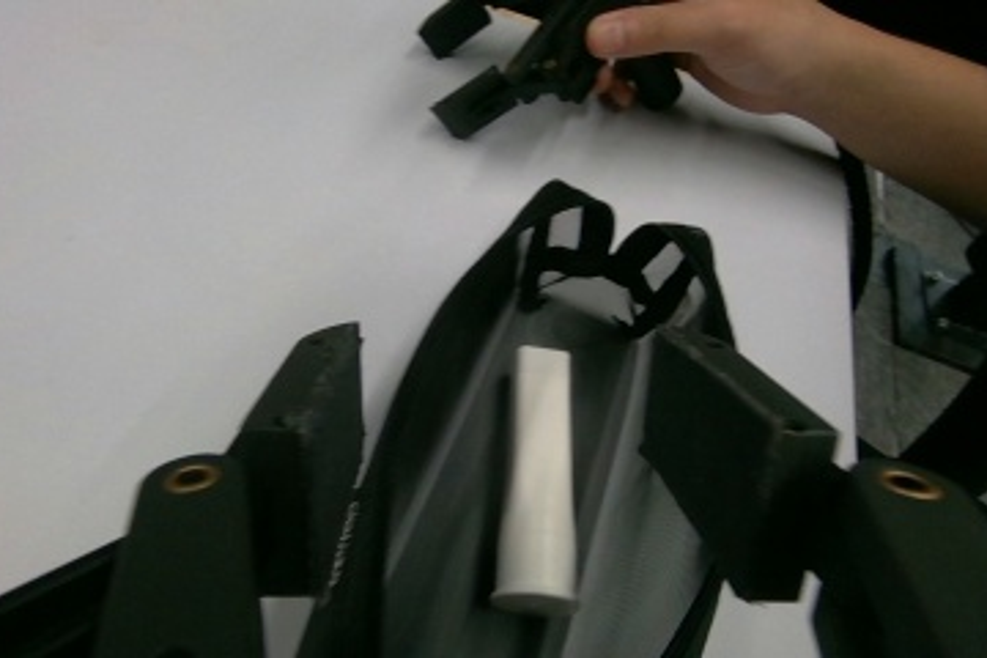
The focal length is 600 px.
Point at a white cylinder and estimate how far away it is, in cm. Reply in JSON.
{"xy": [538, 475], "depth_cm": 19.4}
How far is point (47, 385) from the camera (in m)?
0.212
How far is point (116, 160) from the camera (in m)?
0.280
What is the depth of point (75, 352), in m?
0.220
